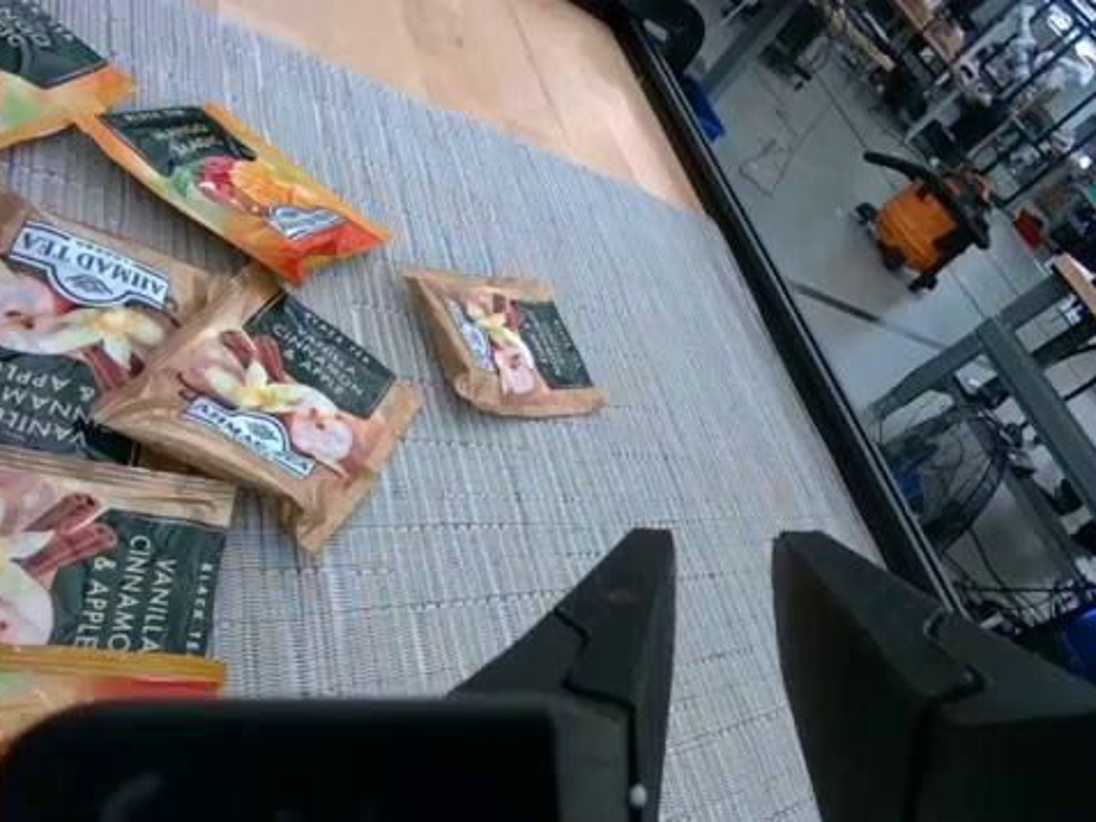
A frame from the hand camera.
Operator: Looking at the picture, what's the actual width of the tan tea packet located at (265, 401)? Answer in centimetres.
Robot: 6.3 centimetres
